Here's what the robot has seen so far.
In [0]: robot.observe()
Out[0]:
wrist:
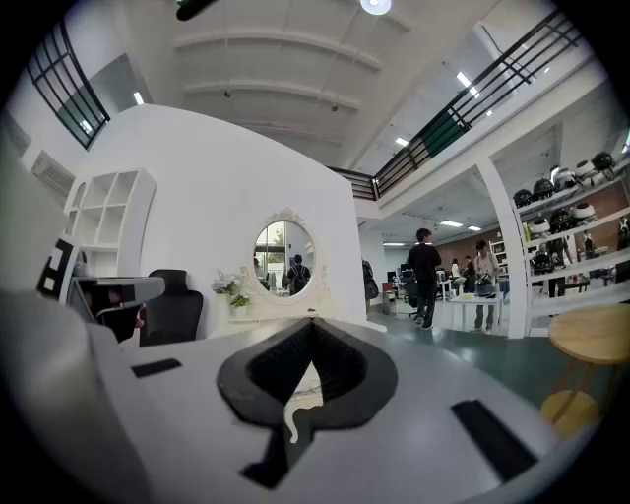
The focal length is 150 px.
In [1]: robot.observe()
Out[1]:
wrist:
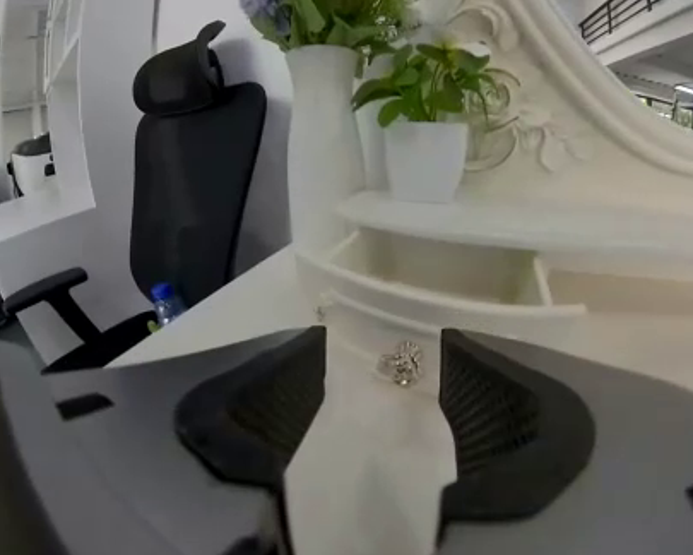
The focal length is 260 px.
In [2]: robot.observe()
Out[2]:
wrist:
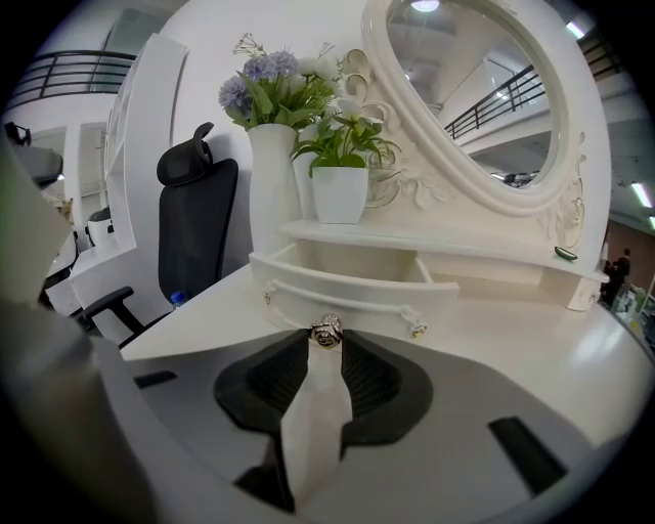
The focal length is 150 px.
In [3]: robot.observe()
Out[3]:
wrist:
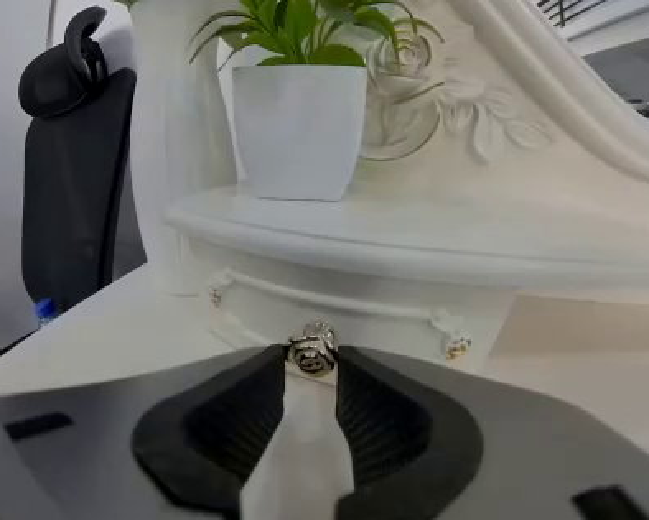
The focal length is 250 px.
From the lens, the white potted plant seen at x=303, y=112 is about 4.0 in away.
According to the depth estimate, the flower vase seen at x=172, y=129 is 5.6 in from the camera.
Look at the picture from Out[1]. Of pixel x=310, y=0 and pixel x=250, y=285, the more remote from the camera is pixel x=250, y=285.
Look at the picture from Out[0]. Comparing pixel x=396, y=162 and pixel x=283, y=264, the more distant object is pixel x=396, y=162.
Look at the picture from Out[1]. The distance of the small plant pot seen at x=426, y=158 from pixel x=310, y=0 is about 6.1 in.
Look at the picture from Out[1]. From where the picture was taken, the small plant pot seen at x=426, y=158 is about 7.0 in away.
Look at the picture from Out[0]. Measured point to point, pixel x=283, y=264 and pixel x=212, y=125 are 67.1 in apart.
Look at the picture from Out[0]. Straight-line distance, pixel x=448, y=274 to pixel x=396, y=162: 175.9 in.
